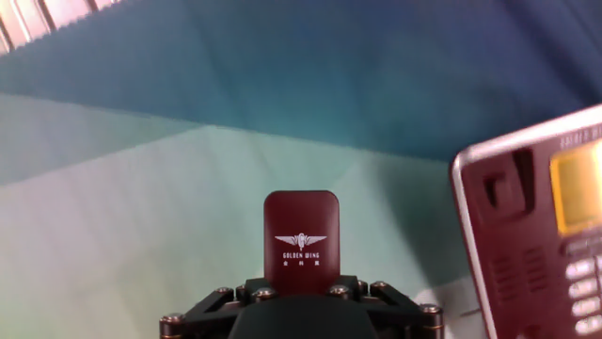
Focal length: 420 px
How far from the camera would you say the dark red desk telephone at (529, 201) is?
13.1 inches

